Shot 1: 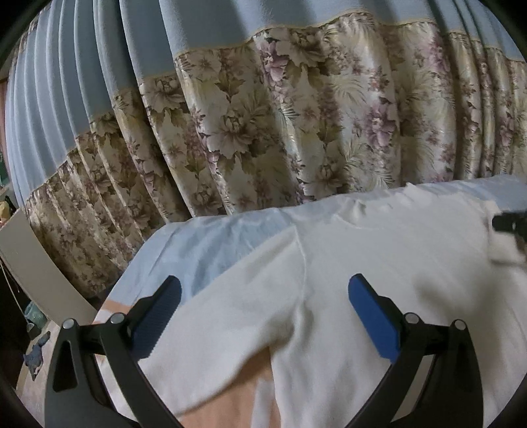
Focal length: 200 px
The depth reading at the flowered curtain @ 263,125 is 0.55 m.
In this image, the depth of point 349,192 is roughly 0.61 m.
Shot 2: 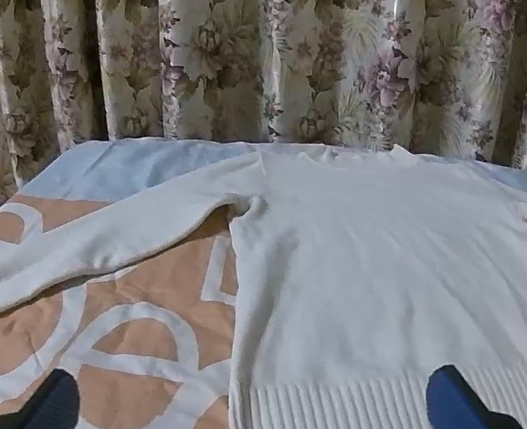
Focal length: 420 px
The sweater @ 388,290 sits 0.37 m from the camera.
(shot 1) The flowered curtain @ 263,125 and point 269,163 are 0.12 m apart.
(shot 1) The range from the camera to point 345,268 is 0.22 m.
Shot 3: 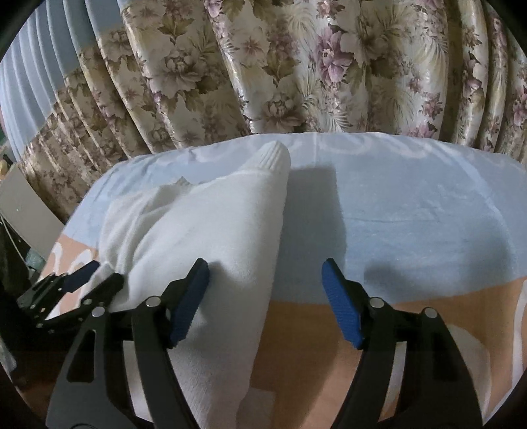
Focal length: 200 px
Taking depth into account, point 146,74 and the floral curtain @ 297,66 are 0.38 m apart.
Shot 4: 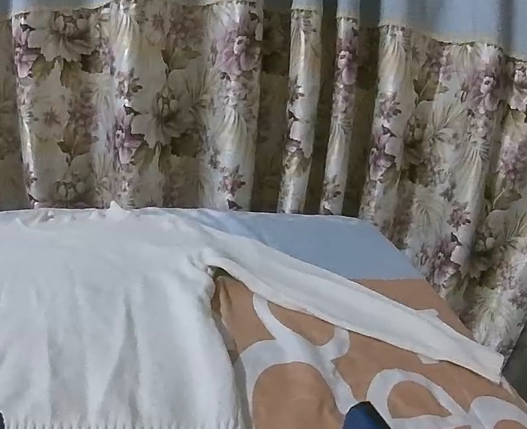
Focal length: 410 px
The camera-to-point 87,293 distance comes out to 0.43 m.
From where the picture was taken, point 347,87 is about 0.82 m away.
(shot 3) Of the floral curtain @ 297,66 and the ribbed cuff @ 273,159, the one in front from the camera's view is the ribbed cuff.
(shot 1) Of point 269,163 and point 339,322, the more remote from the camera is point 269,163.
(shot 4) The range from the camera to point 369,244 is 0.68 m.
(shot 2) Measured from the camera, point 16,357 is 0.28 m away.
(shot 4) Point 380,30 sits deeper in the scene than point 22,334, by 0.47 m.
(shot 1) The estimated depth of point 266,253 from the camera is 0.28 m.
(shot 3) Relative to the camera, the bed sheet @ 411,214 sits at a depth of 0.16 m.
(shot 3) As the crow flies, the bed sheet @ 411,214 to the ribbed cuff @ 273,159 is 0.15 m.
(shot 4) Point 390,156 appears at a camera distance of 0.86 m.
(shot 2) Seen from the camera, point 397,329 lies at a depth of 0.33 m.
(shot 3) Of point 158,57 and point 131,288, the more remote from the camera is point 158,57.
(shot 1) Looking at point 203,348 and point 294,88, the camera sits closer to point 203,348.
